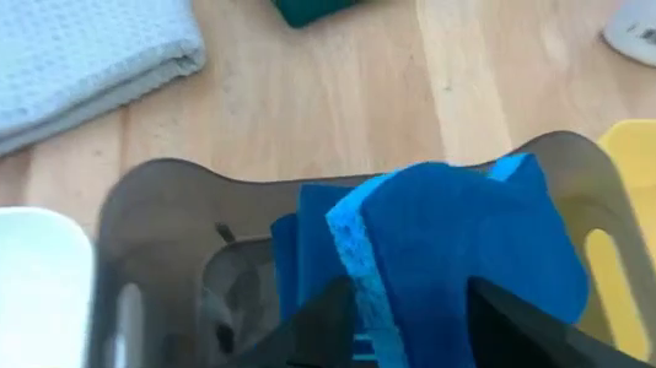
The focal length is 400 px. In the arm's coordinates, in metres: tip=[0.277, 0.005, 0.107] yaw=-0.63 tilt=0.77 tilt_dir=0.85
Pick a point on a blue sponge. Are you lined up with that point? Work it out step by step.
Blue sponge: at (455, 288)
Going straight down, the gripper lands at: (414, 291)
Offset right in the image ~ 0.010 m
Offset up in the image ~ 0.000 m
Image right, in the arm's axes = (cos(yaw), sin(yaw)) = (cos(-0.63), sin(-0.63)) = (0.808, -0.589)
Image up, in the arm's axes = (-sin(yaw), cos(yaw)) = (0.589, 0.808)
Move = offset right * image right + offset up * image up = 0.010 * (0.808, -0.589) + 0.000 * (0.589, 0.808) = (0.008, -0.006) m
Goal = tip + move = (0.277, 0.005) + (0.008, -0.006) = (0.285, -0.001) m
Length of the move = sqrt(0.008**2 + (-0.006)**2) = 0.010 m
Lined up (within 0.02 m)? 0.010 < 0.02, so yes
